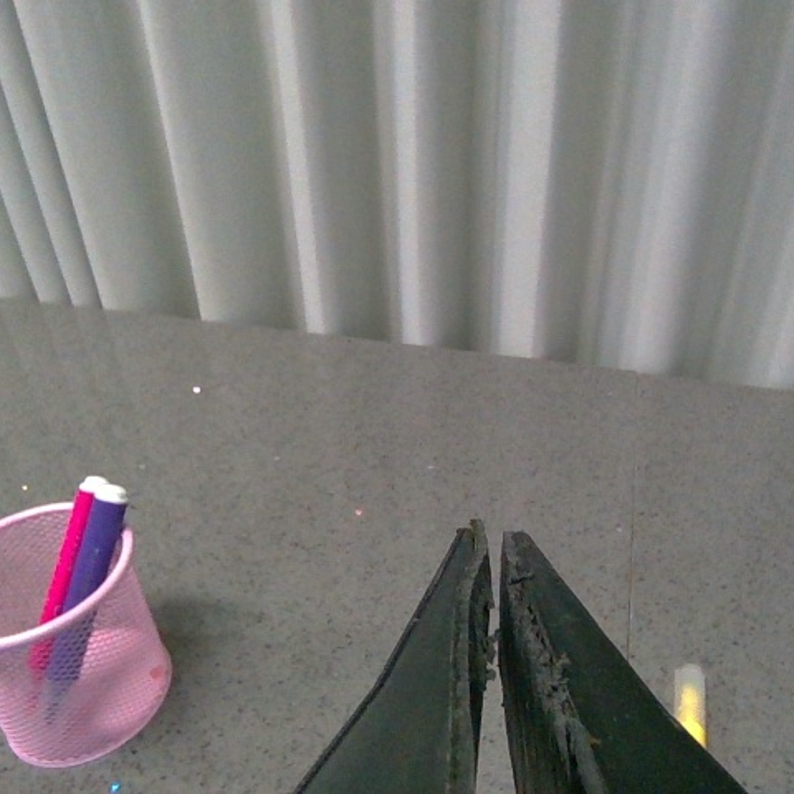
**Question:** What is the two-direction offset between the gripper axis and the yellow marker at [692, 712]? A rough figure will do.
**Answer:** You'd move 12 cm to the right and 23 cm down.

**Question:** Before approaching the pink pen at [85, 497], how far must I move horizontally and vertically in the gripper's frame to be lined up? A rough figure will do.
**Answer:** Aligning the claw with the pink pen at [85, 497] in gripper coordinates takes 18 cm to the left and 12 cm down.

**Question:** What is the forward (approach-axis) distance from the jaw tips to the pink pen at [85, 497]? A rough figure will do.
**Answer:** 17 cm in the pointing direction.

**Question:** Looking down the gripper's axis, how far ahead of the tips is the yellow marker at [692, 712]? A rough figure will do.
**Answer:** That'd be 13 cm.

